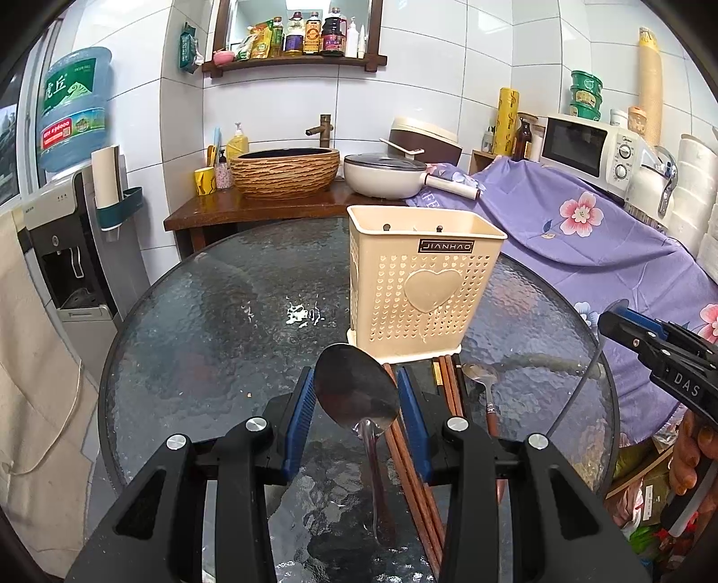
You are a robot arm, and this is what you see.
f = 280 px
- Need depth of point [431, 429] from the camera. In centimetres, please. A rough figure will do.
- 8 centimetres.
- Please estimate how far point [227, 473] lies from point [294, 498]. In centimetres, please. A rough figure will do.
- 16 centimetres.
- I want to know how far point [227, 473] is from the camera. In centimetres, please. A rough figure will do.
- 6 centimetres.
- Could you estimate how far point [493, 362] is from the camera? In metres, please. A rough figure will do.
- 0.31 metres.
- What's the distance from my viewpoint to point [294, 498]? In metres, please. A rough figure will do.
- 0.17 metres.
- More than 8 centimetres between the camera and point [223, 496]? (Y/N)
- N.
